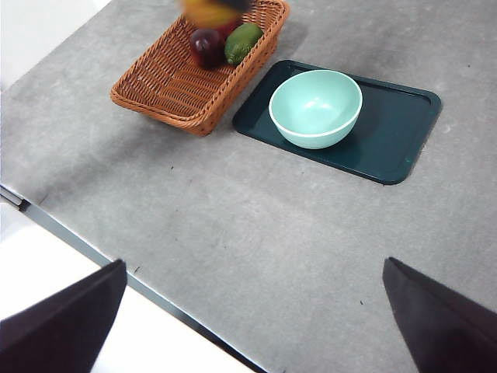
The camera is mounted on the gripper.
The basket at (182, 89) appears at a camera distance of 0.601 m.
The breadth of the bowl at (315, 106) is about 0.121 m.
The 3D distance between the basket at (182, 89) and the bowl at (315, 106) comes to 0.236 m.
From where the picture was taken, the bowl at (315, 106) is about 0.508 m away.
